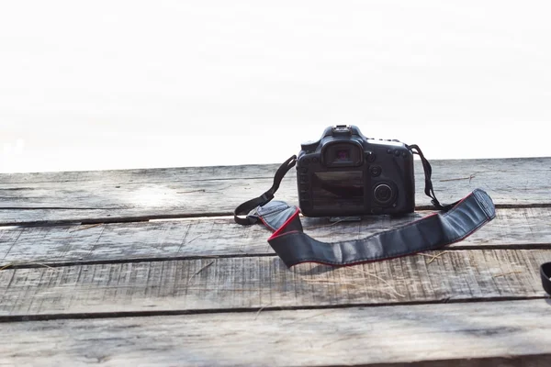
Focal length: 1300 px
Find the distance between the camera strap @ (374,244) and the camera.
Around 1.50 m.
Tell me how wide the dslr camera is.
Around 0.15 m.
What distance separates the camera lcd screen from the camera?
Around 1.63 m.
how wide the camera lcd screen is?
Around 0.06 m.
